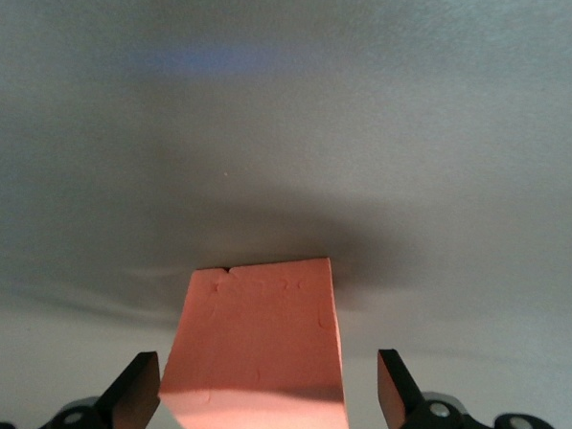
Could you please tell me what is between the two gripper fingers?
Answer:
A reddish-orange block.
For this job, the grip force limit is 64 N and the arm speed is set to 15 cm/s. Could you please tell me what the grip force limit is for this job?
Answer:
The grip force limit is 64 N.
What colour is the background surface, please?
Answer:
Grey.
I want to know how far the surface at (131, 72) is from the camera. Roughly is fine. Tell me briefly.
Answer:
I'd estimate 12 centimetres.
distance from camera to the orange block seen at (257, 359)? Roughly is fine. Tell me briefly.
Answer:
13 centimetres from the camera.
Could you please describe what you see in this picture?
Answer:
A reddish-orange block with a few small dents stands out against a plain grey surface. Two dark gripper fingers with visible bolts reach in from the bottom edge, one on each side of the block. Soft shadows and a faint bluish patch of light show on the grey surface.
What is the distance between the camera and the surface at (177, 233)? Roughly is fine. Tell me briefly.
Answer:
16 centimetres, roughly.
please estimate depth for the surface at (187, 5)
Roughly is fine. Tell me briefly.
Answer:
The surface at (187, 5) sits about 11 centimetres away.
